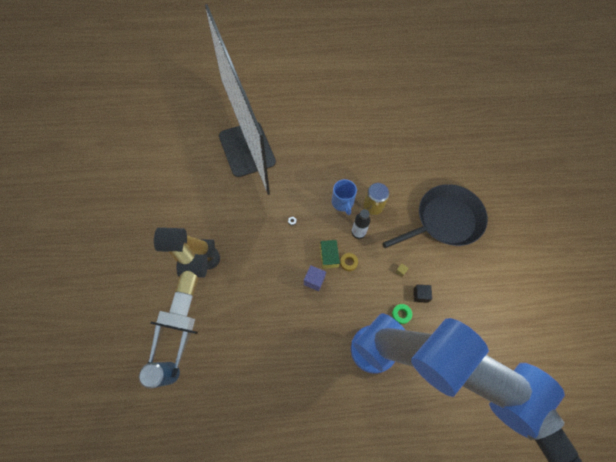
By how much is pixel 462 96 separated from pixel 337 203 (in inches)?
29.62

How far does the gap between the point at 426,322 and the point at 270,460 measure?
625 millimetres

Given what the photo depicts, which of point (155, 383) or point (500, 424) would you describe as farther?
point (500, 424)

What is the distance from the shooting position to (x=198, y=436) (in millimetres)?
1232

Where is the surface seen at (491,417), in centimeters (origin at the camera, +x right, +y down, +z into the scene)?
(54.4, 55.4, 127.0)

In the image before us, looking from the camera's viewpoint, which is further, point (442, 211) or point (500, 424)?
point (442, 211)

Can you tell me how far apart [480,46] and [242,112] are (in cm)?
118.4

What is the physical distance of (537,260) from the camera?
4.847 feet

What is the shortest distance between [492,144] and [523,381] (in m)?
1.034

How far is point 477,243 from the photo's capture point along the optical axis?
4.915 feet

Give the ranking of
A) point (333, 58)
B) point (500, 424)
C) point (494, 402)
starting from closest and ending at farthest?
point (494, 402) → point (500, 424) → point (333, 58)

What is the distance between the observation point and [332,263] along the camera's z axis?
1.413m

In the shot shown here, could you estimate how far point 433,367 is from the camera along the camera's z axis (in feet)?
2.757

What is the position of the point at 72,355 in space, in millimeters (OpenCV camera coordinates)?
(-722, 382, 1315)

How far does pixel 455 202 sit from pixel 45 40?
1.833 metres

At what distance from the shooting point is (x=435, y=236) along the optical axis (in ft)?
4.924

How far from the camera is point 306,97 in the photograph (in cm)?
174.6

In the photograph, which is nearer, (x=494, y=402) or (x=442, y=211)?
(x=494, y=402)

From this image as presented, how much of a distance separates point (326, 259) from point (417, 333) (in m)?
0.485

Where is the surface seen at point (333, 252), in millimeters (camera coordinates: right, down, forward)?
(84, 71, 1430)

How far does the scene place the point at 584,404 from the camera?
1.291 meters

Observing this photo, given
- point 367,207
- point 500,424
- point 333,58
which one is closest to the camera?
point 500,424

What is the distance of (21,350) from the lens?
131.7 cm
